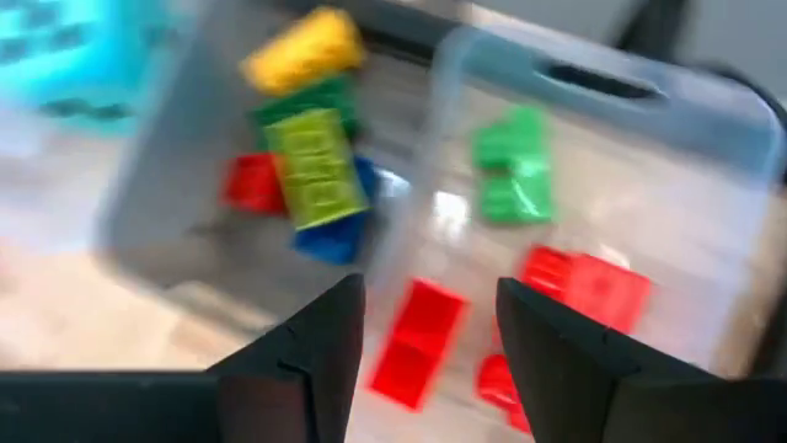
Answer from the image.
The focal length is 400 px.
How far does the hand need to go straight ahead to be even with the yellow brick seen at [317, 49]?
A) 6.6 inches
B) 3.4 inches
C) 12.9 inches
A
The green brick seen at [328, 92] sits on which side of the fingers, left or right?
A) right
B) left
B
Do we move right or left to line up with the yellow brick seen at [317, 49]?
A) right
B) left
B
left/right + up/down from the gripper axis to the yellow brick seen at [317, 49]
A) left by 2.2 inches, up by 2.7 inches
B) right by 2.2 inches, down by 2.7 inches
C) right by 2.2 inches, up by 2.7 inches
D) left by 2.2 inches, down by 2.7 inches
A
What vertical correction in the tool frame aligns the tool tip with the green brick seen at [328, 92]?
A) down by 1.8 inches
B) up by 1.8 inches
B
